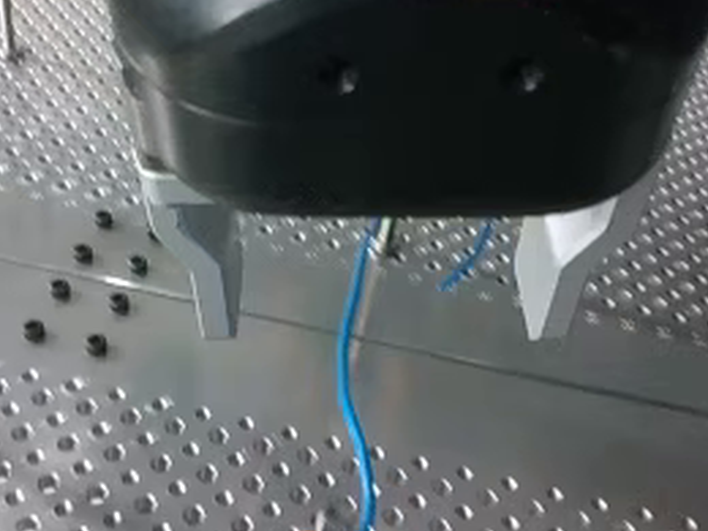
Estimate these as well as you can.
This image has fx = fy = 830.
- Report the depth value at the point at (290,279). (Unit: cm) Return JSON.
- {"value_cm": 45.3}
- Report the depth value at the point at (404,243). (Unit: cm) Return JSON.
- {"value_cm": 49.3}
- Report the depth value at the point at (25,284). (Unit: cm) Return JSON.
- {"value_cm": 41.3}
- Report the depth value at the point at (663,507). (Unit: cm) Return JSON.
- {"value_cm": 37.9}
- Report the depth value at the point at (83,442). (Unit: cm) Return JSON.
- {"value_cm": 34.5}
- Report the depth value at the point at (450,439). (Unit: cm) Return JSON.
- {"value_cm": 39.0}
